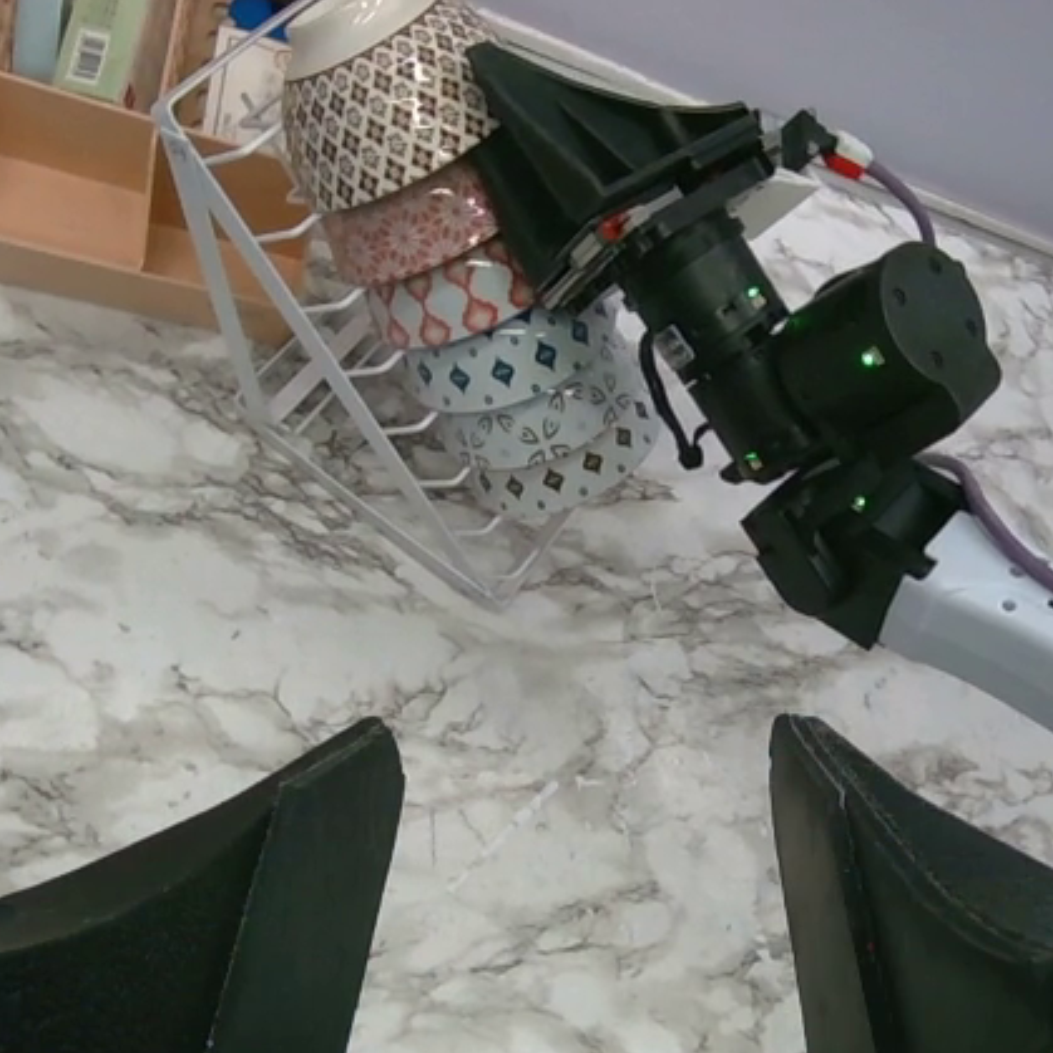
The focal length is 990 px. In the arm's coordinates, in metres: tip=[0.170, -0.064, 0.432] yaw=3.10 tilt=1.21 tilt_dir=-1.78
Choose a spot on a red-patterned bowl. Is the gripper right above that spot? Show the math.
Red-patterned bowl: at (431, 222)
Spot straight below the gripper: (282, 868)
Offset right in the picture: about 0.014 m
Offset up in the picture: about 0.259 m
Picture right, in the arm's axes = (cos(yaw), sin(yaw)) = (cos(3.10), sin(3.10)) = (-0.999, 0.042)
Picture up, in the arm's axes = (-sin(yaw), cos(yaw)) = (-0.042, -0.999)
Move = offset right * picture right + offset up * picture up = 0.014 * (-0.999, 0.042) + 0.259 * (-0.042, -0.999) = (-0.025, -0.258) m
Target = tip + move = (0.170, -0.064) + (-0.025, -0.258) = (0.145, -0.322) m
Length of the move = sqrt((-0.025)^2 + (-0.258)^2) = 0.259 m
Lined up (within 0.02 m)? 0.259 >= 0.02, so no
